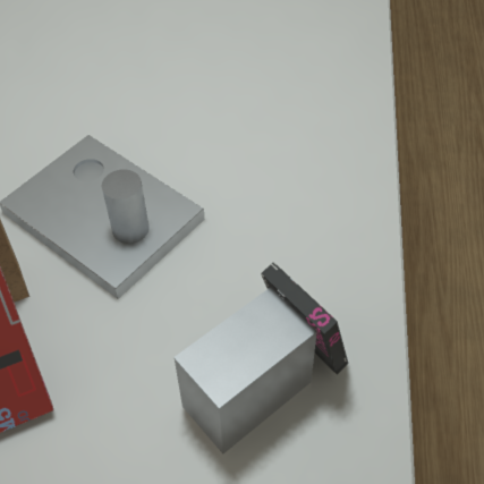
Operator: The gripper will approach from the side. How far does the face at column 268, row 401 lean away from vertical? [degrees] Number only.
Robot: 0
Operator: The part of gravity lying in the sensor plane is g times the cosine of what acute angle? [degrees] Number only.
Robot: 53
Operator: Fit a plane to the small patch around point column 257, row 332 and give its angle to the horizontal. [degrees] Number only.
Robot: 0
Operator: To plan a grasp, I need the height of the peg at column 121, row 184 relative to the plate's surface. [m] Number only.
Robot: 0.05
